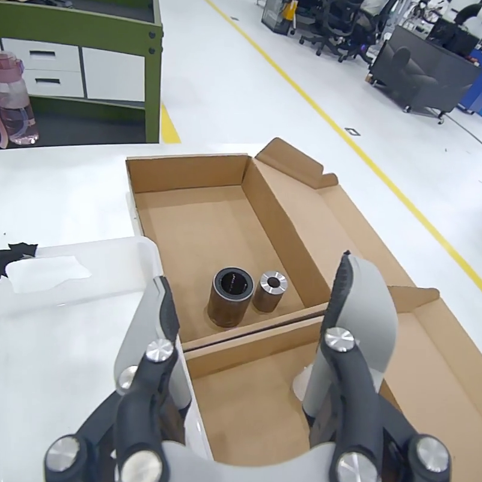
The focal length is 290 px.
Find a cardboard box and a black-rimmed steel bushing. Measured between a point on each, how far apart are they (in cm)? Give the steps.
Cardboard box: pixel (212, 211), depth ≈ 50.4 cm
Black-rimmed steel bushing: pixel (233, 284), depth ≈ 36.9 cm
Gap in the image plane ≈ 13.4 cm
Depth gap = 50.4 - 36.9 = 13.5 cm
Total distance = √(gap in the image plane² + depth gap²) = √(13.4² + 13.5²) = 19.0 cm
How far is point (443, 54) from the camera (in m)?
2.578
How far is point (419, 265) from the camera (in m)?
1.556
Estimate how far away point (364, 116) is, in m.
2.624
